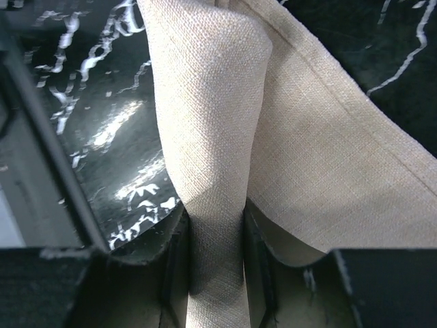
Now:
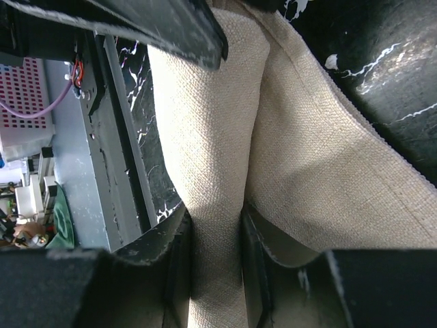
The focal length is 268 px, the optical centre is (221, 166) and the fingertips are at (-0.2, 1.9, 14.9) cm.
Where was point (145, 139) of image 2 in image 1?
[84, 162]
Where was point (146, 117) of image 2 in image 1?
[82, 138]
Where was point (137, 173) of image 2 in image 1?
[73, 202]
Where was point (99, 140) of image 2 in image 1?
[13, 171]
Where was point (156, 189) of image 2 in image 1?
[104, 213]
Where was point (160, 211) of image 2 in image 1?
[112, 235]
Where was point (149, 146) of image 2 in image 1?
[90, 169]
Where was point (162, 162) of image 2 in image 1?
[111, 182]
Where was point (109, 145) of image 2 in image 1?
[30, 175]
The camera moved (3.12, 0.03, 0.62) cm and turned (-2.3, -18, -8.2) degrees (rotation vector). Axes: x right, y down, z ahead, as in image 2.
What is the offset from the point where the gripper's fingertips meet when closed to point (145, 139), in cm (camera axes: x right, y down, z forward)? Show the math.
Match in image 1: (84, 162)
Lens distortion: small
Corrected for the turn = (84, 162) rotated by (2.3, 18, 8.2) degrees = (180, 140)
Disparity in x = 180 - 145 = 35 px
Pixels from centre = 180 - 221 = -41 px
Depth = (focal length · move right - pixels from centre · move ahead) / disparity = (268 · 3.12 - (-41) · 0.62) / 35 = (836.16 - (-25.42)) / 35 = 861.58 / 35 = 24.6 cm
Right of the camera = (x - centre x) · depth / focal length = (145 - 221) · 24.6 / 268 = -7.0 cm
Down from the camera = (y - centre y) · depth / focal length = (139 - 166) · 24.6 / 268 = -2.5 cm
From the fingertips = (right, down, depth) - fingertips = (-7.0, -2.5, 24.6) - (-0.2, 1.9, 14.9) = (-6.8, -4.4, 9.7) cm
Between the fingers? no
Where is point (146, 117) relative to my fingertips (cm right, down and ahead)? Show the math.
Match in image 1: (82, 138)
Lens distortion: small
Corrected for the turn = (82, 138) rotated by (2.3, 18, 8.2) degrees = (181, 118)
Disparity in x = 181 - 146 = 35 px
Pixels from centre = 181 - 221 = -40 px
Depth = (focal length · move right - pixels from centre · move ahead) / disparity = (268 · 3.12 - (-40) · 0.62) / 35 = (836.16 - (-24.8)) / 35 = 860.96 / 35 = 24.6 cm
Right of the camera = (x - centre x) · depth / focal length = (146 - 221) · 24.6 / 268 = -6.9 cm
Down from the camera = (y - centre y) · depth / focal length = (117 - 166) · 24.6 / 268 = -4.5 cm
From the fingertips = (right, down, depth) - fingertips = (-6.9, -4.5, 24.6) - (-0.2, 1.9, 14.9) = (-6.7, -6.4, 9.7) cm
Between the fingers? no
